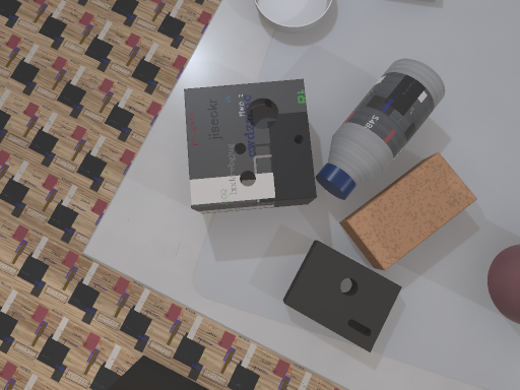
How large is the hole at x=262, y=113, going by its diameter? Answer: 1 inch
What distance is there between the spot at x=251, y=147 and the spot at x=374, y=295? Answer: 6 inches
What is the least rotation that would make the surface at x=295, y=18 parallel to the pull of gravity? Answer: 90 deg
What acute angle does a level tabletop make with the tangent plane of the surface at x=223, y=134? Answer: 0 deg
